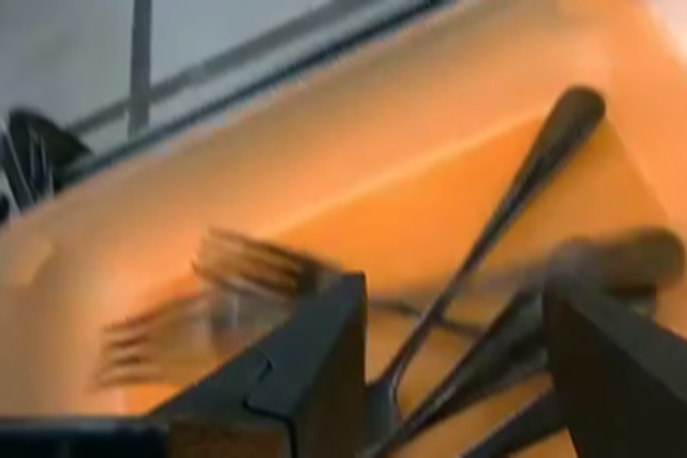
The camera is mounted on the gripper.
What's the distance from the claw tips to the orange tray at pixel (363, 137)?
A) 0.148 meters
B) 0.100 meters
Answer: A) 0.148 meters
